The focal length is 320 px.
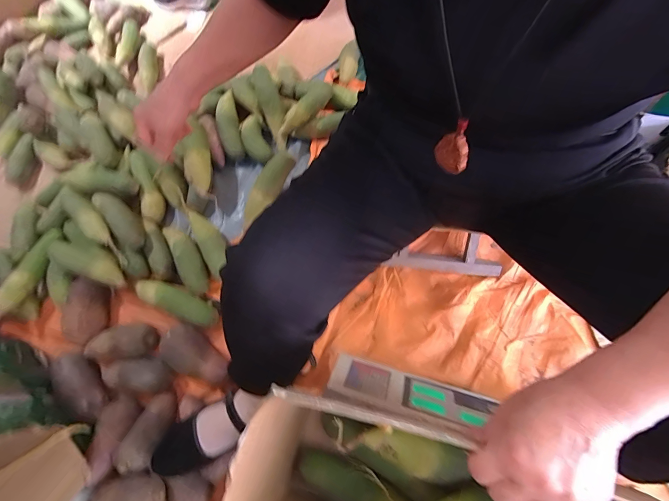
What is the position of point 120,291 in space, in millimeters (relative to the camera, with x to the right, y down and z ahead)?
(-480, 92, 711)

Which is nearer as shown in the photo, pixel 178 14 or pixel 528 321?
pixel 528 321

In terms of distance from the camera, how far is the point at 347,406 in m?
0.28

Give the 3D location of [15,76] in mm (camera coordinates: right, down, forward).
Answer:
(-1034, -563, 1028)

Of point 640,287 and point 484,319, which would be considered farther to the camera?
point 484,319

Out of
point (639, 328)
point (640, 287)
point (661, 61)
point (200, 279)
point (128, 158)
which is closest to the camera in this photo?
point (661, 61)

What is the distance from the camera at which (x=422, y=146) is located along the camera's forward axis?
378 millimetres

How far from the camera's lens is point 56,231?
2.629ft

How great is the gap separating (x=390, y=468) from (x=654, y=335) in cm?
34.5

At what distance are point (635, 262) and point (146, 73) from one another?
4.336ft

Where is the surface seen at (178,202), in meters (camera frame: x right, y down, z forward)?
(-0.402, -0.124, 0.816)

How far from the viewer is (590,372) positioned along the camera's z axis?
24.9cm

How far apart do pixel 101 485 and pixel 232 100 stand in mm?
873

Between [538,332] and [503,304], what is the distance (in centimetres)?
8.4

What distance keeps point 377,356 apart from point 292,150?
0.60 metres

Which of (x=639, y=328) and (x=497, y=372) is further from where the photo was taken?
(x=497, y=372)

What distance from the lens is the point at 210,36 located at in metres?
0.42

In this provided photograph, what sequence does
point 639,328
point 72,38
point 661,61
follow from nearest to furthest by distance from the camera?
point 661,61 < point 639,328 < point 72,38

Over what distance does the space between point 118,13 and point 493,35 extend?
59.99 inches

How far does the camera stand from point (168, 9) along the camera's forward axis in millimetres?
1202

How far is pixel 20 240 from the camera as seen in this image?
0.77 m

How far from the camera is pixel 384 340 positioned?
25.57 inches

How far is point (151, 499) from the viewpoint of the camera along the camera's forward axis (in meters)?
0.49
